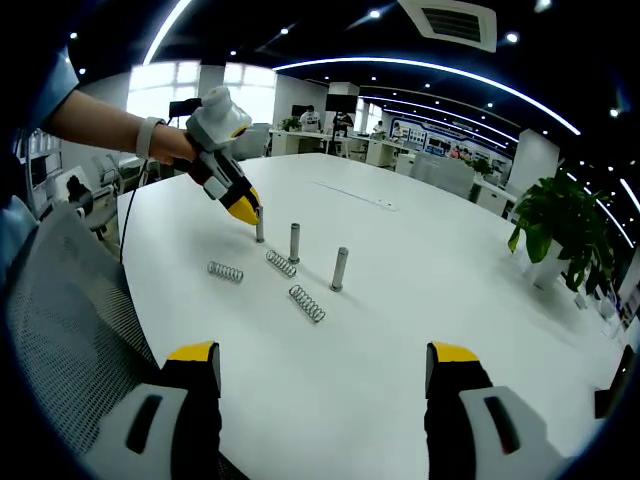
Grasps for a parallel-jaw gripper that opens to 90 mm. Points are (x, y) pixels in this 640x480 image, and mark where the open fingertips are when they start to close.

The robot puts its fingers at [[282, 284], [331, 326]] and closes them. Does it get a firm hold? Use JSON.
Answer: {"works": true}

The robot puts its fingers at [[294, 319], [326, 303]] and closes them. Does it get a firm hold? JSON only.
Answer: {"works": true}

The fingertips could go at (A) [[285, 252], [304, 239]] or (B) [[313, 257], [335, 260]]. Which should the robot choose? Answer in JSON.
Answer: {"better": "A", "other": "misses"}

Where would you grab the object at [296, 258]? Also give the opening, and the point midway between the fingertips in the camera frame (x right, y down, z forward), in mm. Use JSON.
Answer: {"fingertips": [[289, 235], [300, 255]], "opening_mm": 53, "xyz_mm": [-41, -4, 293]}

